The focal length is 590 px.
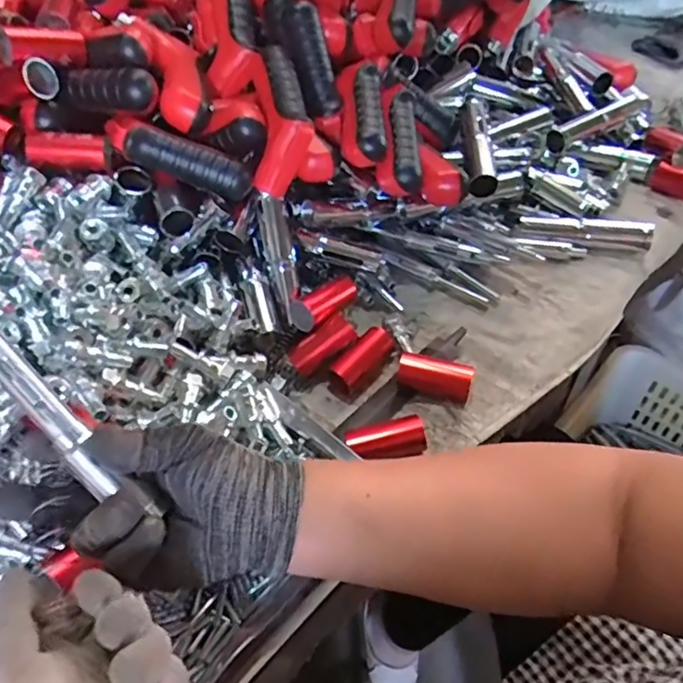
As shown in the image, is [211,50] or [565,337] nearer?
[565,337]

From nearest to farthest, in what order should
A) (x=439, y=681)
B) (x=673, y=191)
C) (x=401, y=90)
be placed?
(x=401, y=90), (x=673, y=191), (x=439, y=681)

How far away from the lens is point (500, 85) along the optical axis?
0.74 m

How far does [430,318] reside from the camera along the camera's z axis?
22.21 inches

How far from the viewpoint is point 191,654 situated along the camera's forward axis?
375 millimetres

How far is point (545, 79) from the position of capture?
772mm

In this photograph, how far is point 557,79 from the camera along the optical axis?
2.481ft

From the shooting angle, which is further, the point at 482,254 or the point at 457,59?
the point at 457,59

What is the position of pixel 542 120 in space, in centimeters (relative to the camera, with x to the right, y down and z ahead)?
(22.4, -24.6, 65.4)

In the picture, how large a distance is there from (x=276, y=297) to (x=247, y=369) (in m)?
0.09

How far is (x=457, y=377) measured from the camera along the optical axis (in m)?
0.49

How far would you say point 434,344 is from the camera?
537mm

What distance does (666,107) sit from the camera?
0.74 m

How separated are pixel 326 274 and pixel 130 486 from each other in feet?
1.08

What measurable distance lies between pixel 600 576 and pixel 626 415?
74.4 centimetres

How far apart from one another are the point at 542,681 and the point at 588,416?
0.60 metres

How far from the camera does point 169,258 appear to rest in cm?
53.9

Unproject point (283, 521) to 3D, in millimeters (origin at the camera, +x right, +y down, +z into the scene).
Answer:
(-32, 100, 325)

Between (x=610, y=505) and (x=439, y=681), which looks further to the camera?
(x=439, y=681)

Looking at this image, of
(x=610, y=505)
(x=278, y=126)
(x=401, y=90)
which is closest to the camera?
(x=610, y=505)

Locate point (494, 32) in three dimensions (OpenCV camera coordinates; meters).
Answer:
(0.200, -0.404, 0.767)

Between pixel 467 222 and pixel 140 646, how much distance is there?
0.46 metres

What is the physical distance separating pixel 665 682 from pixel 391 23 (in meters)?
0.57
